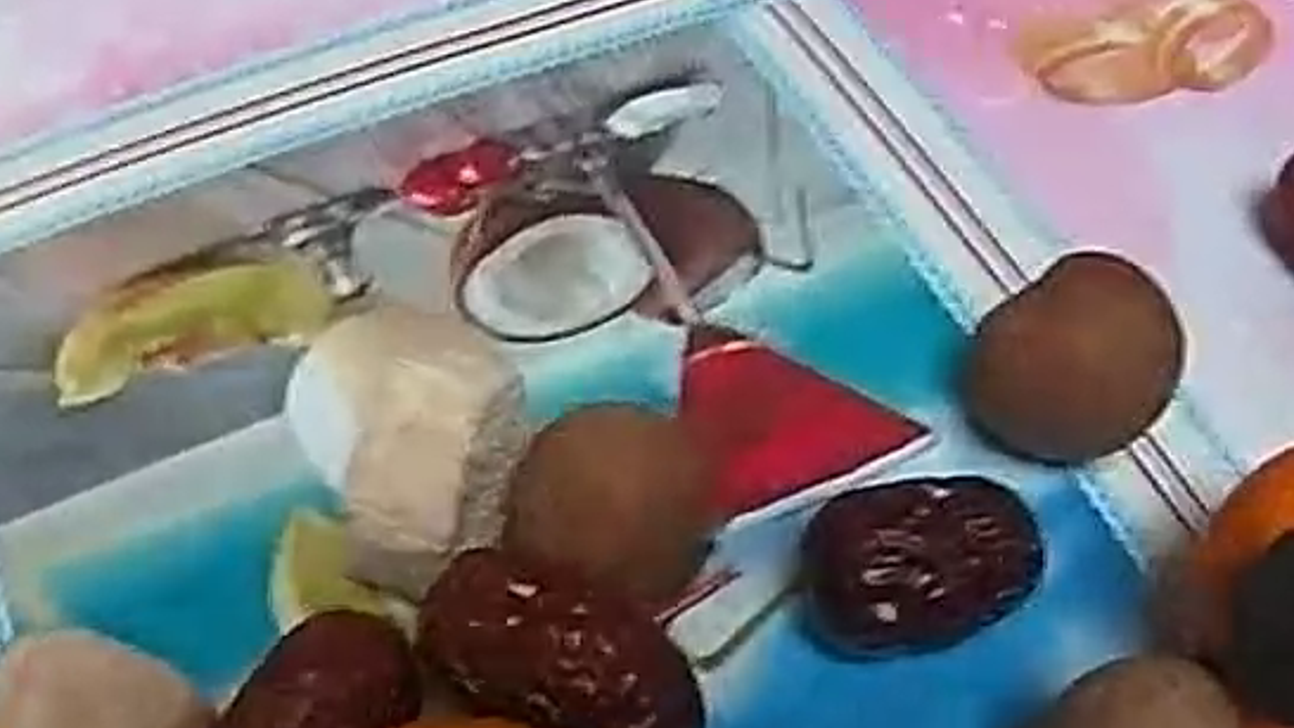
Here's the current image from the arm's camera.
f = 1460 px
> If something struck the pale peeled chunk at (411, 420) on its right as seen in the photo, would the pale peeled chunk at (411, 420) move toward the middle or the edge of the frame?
the edge
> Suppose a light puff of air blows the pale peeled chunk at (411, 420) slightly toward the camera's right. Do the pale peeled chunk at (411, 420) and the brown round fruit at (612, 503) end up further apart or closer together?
closer together
